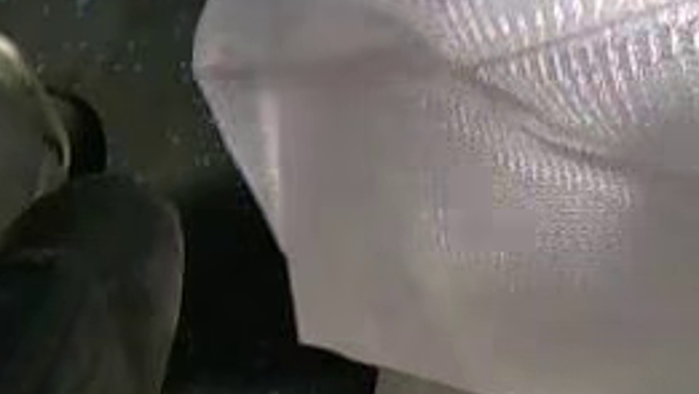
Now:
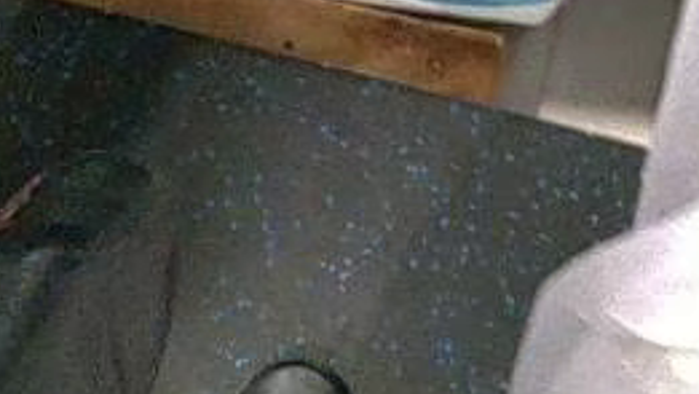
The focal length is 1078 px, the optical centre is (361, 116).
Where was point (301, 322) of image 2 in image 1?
[40, 50]
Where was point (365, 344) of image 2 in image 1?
[108, 67]
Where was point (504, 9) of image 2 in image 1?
out of view
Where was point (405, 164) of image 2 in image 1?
out of view
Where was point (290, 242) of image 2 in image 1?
out of view
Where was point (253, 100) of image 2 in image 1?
out of view
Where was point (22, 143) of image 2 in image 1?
out of view
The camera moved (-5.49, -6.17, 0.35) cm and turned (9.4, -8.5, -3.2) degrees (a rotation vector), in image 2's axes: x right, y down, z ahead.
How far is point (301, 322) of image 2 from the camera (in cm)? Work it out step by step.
Match in image 1: (40, 50)
Lens distortion: small
With the camera's turn undone = (40, 50) rotated by (-9.4, 8.5, 3.2) degrees = (207, 214)
Disparity in y = 214 - 322 = -108 px
Pixels from centre = 214 - 116 = 98 px
Depth = (focal length * move down - pixels from centre * move ahead) / disparity = (1078 * (-6.17) - 98 * 0.35) / (-108) = (-6651.26 - 34.3) / (-108) = -6685.56 / (-108) = 61.9 cm
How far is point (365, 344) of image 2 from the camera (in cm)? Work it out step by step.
Match in image 1: (108, 67)
Lens distortion: small
With the camera's turn undone = (108, 67) rotated by (-9.4, 8.5, 3.2) degrees = (270, 234)
Disparity in y = 234 - 344 = -110 px
Pixels from centre = 234 - 116 = 118 px
Depth = (focal length * move down - pixels from centre * move ahead) / disparity = (1078 * (-6.17) - 118 * 0.35) / (-110) = (-6651.26 - 41.3) / (-110) = -6692.56 / (-110) = 60.8 cm
